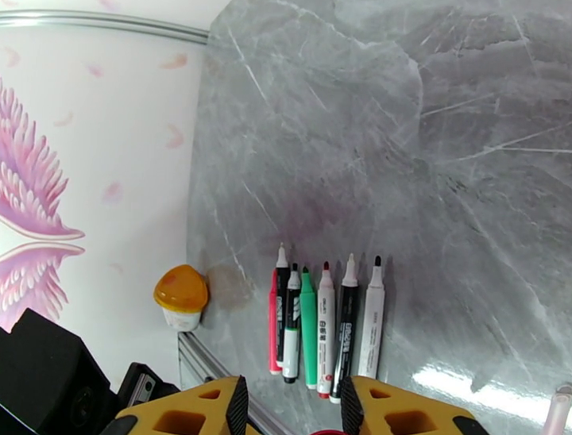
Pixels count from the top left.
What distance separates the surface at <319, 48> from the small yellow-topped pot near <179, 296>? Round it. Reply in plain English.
The surface at <319, 48> and the small yellow-topped pot near <179, 296> are 43 cm apart.
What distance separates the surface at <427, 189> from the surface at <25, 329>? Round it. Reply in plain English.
The surface at <427, 189> and the surface at <25, 329> are 24 cm apart.
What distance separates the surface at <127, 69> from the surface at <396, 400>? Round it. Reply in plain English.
The surface at <127, 69> and the surface at <396, 400> are 80 cm apart.
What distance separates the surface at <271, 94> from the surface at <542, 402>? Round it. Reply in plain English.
The surface at <271, 94> and the surface at <542, 402> are 43 cm apart.
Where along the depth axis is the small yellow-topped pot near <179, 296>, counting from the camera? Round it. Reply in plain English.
In camera coordinates, the small yellow-topped pot near <179, 296> has a depth of 53 cm.
